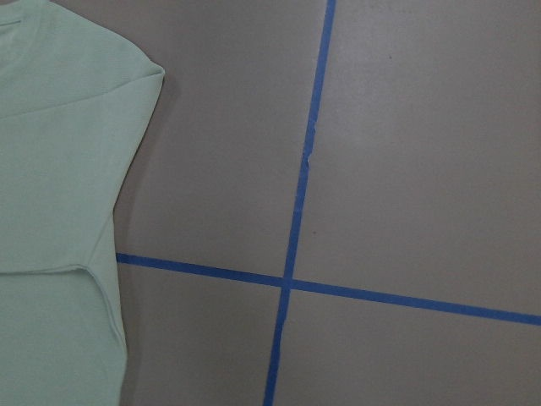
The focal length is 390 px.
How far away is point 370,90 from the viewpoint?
43.6cm

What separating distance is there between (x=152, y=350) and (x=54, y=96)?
29.9 cm

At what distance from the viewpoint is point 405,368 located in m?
0.40

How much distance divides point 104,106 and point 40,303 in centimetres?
22.0

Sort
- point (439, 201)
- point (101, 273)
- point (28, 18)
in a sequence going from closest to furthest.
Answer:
point (101, 273), point (439, 201), point (28, 18)

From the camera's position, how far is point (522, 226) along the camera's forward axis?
414 millimetres

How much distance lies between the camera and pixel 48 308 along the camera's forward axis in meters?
0.40

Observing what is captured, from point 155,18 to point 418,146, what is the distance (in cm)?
33.2

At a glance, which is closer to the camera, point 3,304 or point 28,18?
point 3,304

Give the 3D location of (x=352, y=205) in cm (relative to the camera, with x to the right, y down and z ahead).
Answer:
(8.6, 0.4, 41.9)

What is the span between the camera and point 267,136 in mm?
430

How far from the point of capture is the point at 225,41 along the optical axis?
1.463ft

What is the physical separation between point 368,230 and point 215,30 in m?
0.28

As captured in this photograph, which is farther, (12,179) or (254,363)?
(12,179)

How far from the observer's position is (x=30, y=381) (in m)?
0.40

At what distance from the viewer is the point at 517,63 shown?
438 mm

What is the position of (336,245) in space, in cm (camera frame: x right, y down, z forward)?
(6.9, 4.7, 41.4)

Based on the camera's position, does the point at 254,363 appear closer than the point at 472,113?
Yes

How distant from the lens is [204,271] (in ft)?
1.35

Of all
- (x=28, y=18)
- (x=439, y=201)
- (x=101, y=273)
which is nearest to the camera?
(x=101, y=273)

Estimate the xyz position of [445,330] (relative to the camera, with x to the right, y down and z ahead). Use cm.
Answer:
(17.8, 13.2, 40.1)

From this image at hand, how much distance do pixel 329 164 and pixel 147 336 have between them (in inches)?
10.34

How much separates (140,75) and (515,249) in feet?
1.47
